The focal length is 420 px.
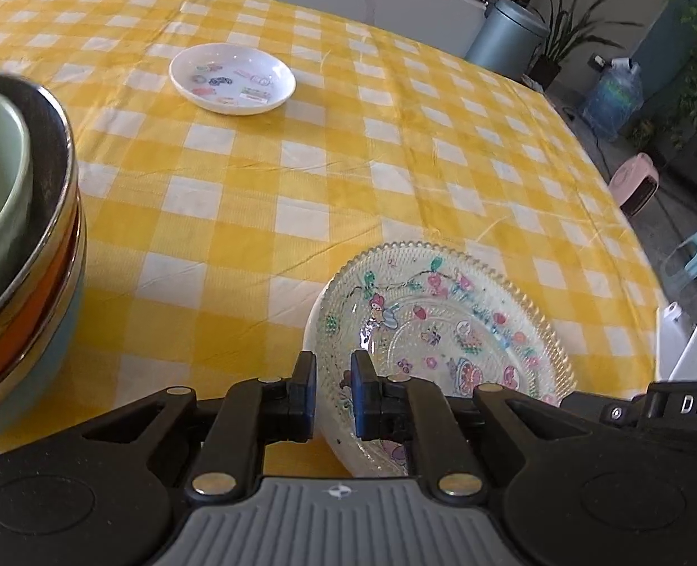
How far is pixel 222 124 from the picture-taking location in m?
0.259

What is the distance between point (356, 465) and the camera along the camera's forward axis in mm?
145

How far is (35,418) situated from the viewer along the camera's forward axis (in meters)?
0.126

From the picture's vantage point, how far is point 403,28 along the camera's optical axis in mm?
1461

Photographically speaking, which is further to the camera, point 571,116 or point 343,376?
point 571,116

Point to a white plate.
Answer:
[344,457]

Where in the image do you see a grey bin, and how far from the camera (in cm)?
[506,30], 129.1 cm

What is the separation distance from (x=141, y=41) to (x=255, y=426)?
1.162ft

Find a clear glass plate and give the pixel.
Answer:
(449, 331)

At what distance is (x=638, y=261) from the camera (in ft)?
1.229

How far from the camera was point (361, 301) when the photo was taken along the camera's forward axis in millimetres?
201

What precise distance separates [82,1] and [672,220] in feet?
8.037

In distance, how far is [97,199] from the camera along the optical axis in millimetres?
191

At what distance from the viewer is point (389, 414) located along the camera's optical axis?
0.103 m

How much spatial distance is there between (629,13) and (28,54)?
249.0cm

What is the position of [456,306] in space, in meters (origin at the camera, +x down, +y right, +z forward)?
(0.013, 0.059, 0.225)

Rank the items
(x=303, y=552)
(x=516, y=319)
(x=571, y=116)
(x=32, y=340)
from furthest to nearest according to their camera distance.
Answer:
(x=571, y=116) → (x=516, y=319) → (x=32, y=340) → (x=303, y=552)

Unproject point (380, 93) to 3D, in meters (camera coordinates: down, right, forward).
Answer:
(-0.174, 0.030, 0.356)

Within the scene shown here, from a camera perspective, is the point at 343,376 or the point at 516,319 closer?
the point at 343,376

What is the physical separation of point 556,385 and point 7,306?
0.801 feet

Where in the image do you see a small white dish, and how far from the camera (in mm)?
[231,79], 287 mm
